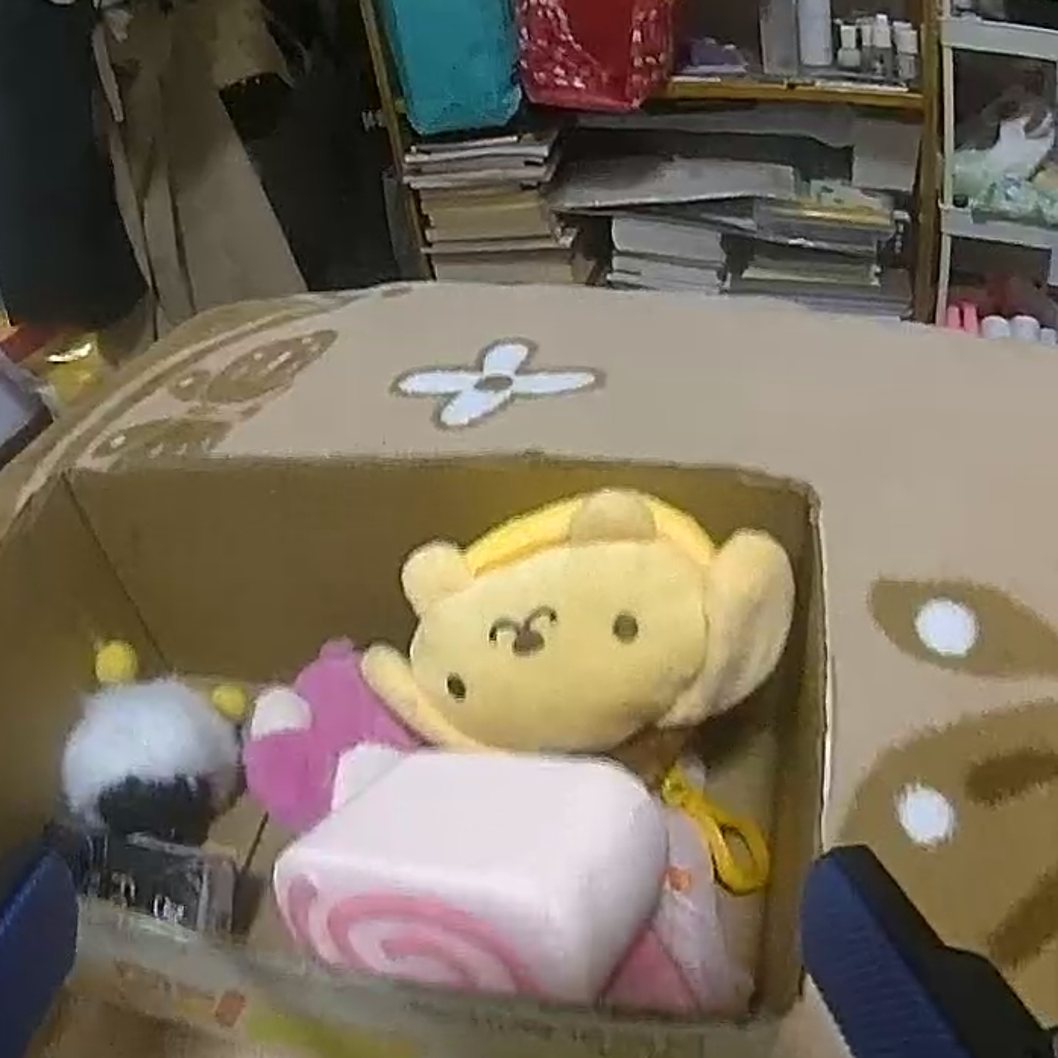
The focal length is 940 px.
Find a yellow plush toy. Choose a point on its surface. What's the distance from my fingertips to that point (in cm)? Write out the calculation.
Where the fingertips would meet: at (447, 851), depth ≈ 12.9 cm
Yellow plush toy: at (589, 623), depth ≈ 23.0 cm
Forward = object depth − fingertip depth = 23.0 − 12.9 = 10.1 cm
Right of the fingertips ≈ 3.6 cm
Down from the fingertips ≈ -2.9 cm
Distance = √(forward² + right² + down²) = √(10.1² + 3.6² + (-2.9)²) = 11.1 cm
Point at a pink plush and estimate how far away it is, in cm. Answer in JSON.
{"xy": [319, 739], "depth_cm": 27.2}
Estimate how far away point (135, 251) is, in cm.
114.0
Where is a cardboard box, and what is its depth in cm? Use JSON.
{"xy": [226, 568], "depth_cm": 31.6}
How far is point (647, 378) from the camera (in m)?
0.486
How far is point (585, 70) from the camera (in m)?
0.934
